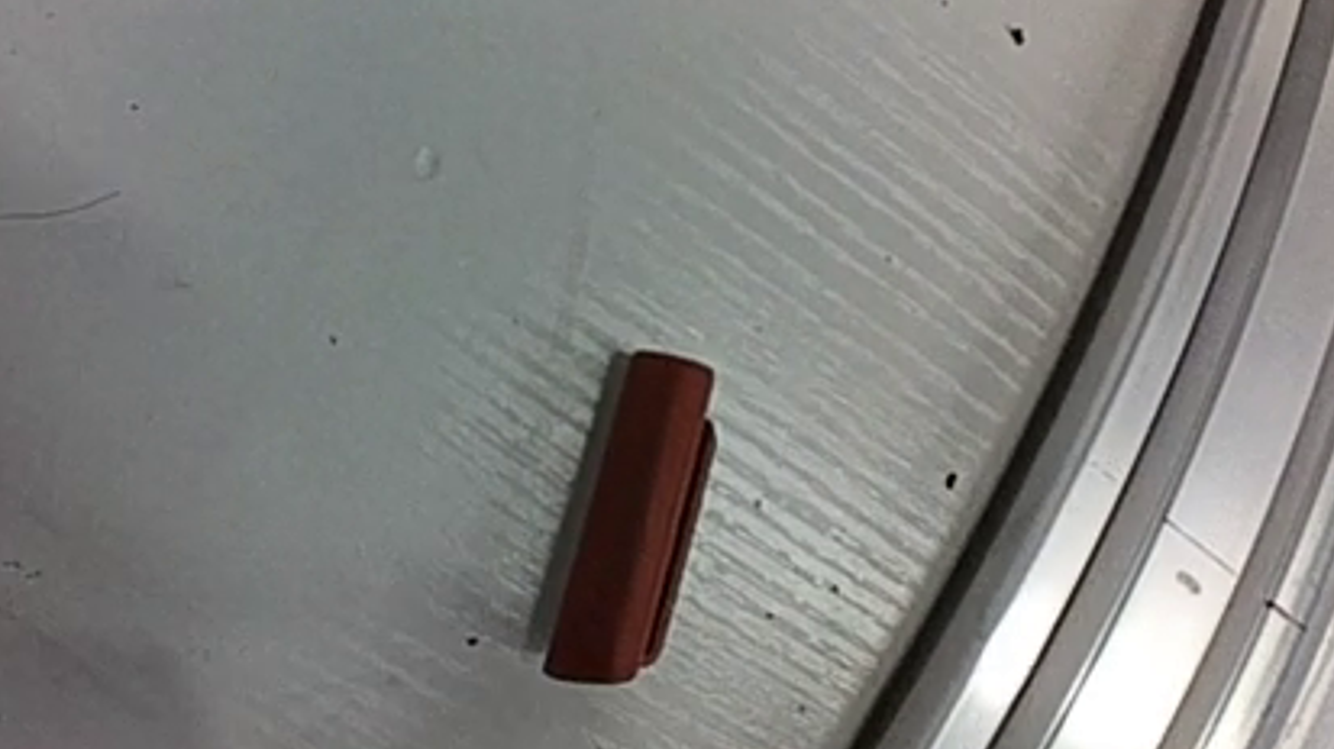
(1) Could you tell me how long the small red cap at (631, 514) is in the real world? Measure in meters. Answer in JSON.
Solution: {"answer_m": 0.042}
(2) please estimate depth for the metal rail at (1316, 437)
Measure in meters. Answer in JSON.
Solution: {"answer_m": 0.150}
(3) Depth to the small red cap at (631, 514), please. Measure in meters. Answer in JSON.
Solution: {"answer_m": 0.135}
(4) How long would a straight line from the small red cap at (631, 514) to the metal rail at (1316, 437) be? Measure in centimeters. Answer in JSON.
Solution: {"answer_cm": 11.6}
